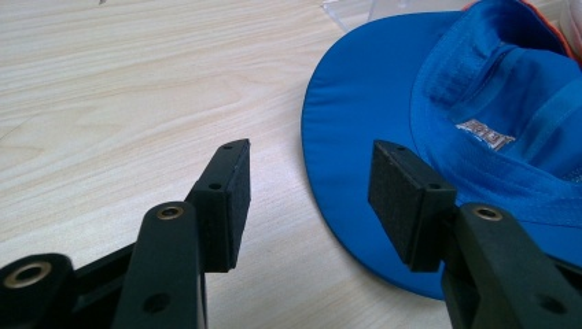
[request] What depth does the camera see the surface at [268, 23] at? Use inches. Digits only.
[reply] 9.6
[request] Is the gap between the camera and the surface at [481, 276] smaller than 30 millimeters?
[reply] No
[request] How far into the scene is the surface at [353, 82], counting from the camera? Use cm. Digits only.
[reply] 17.1
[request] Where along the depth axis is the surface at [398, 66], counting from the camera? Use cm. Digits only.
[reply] 17.7
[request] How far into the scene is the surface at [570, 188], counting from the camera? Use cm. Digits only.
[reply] 14.8
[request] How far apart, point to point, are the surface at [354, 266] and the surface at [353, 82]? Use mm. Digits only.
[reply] 100
